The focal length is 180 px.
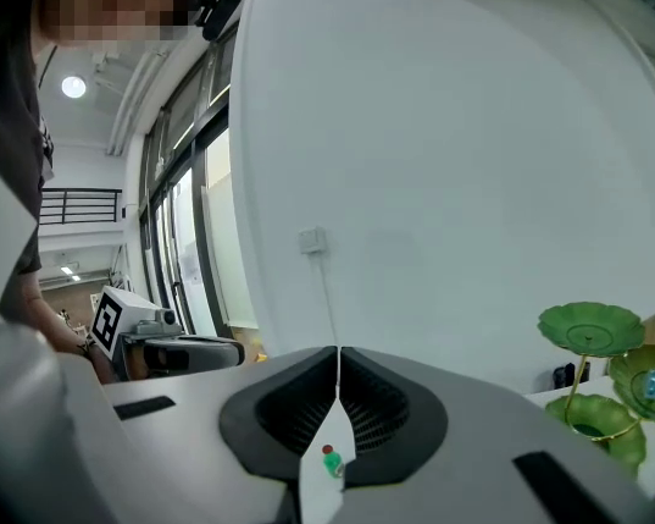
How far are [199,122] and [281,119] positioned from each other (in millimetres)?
1524

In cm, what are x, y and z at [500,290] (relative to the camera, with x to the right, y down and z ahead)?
(48.6, 8.2, 39.3)

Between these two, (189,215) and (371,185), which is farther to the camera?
(189,215)

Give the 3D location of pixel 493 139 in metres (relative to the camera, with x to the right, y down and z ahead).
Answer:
(0.467, -0.350, 0.346)

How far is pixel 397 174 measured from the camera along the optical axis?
0.494m

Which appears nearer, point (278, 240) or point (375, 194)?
point (375, 194)

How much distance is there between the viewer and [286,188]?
26.89 inches

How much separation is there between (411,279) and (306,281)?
14.60 inches

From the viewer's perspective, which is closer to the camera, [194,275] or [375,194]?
[375,194]

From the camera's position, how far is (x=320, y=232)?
62.7 centimetres

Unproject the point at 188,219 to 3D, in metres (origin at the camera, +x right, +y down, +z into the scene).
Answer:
(-1.496, -0.448, 1.711)

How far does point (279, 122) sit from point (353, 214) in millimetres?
535

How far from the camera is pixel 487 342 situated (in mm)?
418

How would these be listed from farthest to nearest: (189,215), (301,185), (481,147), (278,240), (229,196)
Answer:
(189,215), (229,196), (278,240), (301,185), (481,147)

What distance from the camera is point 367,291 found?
582 mm

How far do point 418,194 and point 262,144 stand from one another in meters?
0.687

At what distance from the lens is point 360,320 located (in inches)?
23.83

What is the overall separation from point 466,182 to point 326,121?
1.694ft

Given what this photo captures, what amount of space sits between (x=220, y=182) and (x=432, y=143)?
165.6 cm

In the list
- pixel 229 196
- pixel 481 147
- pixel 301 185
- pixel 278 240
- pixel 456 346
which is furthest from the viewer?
pixel 229 196

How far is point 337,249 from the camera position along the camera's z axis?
0.615 m

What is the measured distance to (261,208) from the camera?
2.458 ft

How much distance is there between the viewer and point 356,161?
54.6 centimetres
